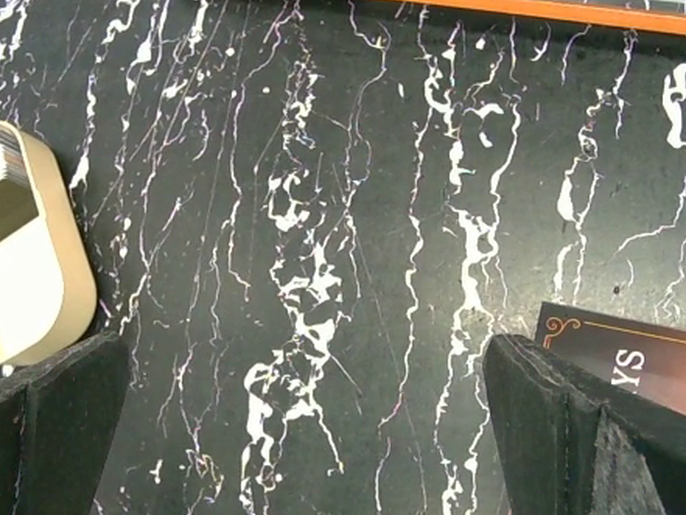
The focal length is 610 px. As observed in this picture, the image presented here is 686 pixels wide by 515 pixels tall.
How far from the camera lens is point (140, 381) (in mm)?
435

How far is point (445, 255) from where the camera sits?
1.264 feet

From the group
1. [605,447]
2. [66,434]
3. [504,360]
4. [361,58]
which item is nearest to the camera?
[605,447]

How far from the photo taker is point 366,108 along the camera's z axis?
1.392ft

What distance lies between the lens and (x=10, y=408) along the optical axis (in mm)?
93

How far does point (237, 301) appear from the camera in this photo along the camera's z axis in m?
0.424

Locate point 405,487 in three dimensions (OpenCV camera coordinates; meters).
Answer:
(0.037, 0.138, 0.363)

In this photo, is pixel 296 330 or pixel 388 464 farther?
pixel 296 330

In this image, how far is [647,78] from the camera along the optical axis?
1.212 ft

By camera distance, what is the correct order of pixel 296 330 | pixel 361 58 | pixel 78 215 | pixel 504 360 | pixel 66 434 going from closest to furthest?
pixel 66 434, pixel 504 360, pixel 296 330, pixel 361 58, pixel 78 215

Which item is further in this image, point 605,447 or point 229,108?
point 229,108

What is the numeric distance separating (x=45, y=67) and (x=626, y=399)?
1.835ft

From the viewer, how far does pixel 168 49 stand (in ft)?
1.609

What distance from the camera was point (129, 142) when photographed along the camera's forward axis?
483mm

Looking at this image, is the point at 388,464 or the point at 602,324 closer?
the point at 602,324

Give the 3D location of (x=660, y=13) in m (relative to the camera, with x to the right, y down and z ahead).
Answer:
(0.190, -0.147, 0.370)

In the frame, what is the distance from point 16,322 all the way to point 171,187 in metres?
0.165

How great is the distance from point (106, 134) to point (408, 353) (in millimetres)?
302

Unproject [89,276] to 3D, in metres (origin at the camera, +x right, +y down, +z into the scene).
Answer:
(-0.188, 0.014, 0.450)

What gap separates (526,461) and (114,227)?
415mm

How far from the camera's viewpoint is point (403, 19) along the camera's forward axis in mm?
430

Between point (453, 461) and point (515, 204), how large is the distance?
160mm

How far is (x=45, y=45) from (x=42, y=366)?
51.2 centimetres
